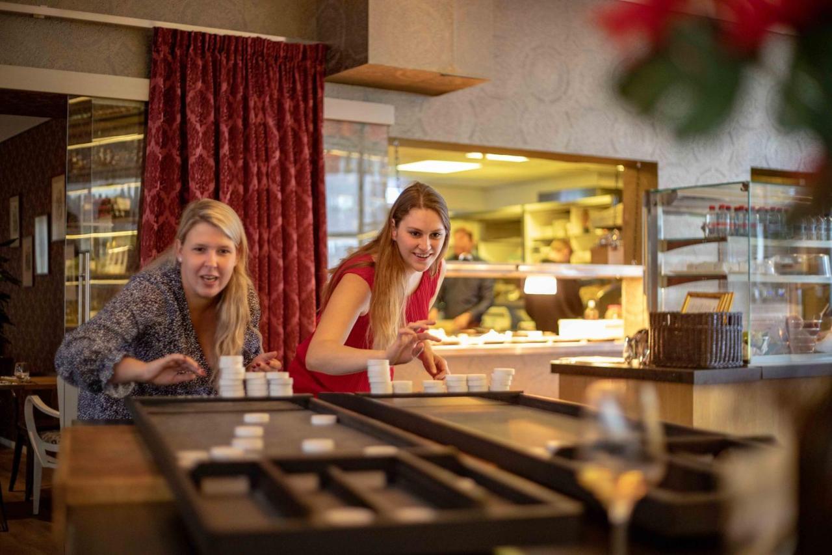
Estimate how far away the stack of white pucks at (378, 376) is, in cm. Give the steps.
Edge pixels: (379, 359), (379, 394)
True span ≈ 9.7 cm
Span in pixels = 394 - 359 = 35 px
Focal length ≈ 910 px
Depth = focal length * true span / span in pixels = 910 * 9.7 / 35 = 252.2 cm
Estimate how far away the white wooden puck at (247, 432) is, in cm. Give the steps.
Edge pixels: (233, 431), (264, 431)
True span ≈ 5.8 cm
Span in pixels = 264 - 233 = 31 px
Depth = focal length * true span / span in pixels = 910 * 5.8 / 31 = 170.3 cm
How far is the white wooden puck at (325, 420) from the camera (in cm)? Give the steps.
Edge pixels: (309, 419), (337, 419)
True span ≈ 6.1 cm
Span in pixels = 337 - 309 = 28 px
Depth = focal length * true span / span in pixels = 910 * 6.1 / 28 = 198.2 cm
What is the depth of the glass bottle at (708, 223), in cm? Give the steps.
Edge pixels: (709, 205), (708, 237)
True span ≈ 17.1 cm
Span in pixels = sqrt((709 - 708)^2 + (237 - 205)^2) = 32 px
Depth = focal length * true span / span in pixels = 910 * 17.1 / 32 = 486.3 cm
